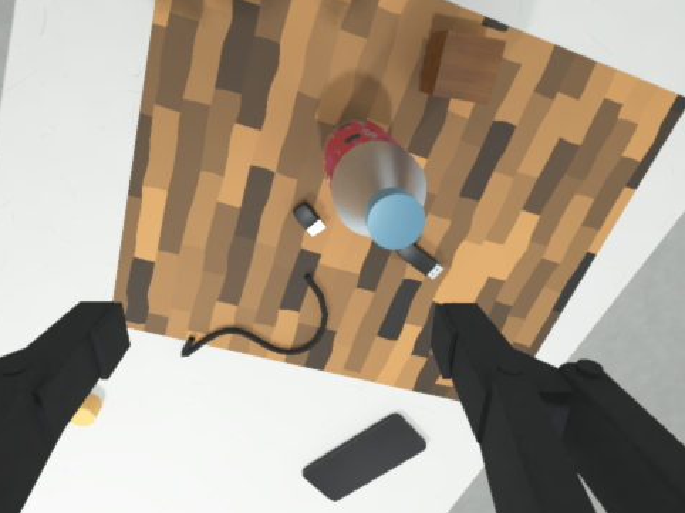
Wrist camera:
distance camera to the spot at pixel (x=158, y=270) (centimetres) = 42.2
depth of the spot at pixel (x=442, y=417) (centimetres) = 52.5
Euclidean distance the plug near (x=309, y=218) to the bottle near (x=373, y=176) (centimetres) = 15.7
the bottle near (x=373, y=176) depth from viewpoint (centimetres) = 25.5
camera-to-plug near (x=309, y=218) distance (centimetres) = 40.4
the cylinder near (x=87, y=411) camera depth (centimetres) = 45.4
